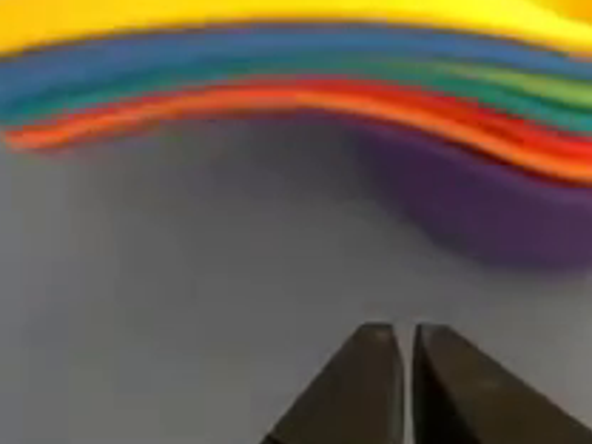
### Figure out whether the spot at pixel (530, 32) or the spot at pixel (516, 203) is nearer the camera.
the spot at pixel (530, 32)

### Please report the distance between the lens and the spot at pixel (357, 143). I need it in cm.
about 18.5 cm

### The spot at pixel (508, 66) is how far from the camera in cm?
about 11.8 cm

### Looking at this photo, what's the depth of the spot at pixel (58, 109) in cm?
about 13.4 cm

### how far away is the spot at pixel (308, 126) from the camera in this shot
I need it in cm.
about 18.7 cm

